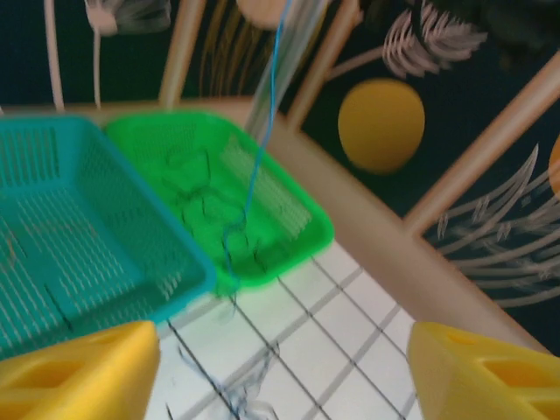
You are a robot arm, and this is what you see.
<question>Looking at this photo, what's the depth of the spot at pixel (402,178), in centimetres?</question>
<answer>67 cm</answer>
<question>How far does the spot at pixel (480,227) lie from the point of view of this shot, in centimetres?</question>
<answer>61 cm</answer>
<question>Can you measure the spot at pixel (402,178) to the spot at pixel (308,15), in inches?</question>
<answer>15 in</answer>
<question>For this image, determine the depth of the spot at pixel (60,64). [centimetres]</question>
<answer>46 cm</answer>
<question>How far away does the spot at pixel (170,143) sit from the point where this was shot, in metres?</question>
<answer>0.66 m</answer>
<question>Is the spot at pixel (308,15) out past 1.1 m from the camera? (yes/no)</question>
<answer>no</answer>
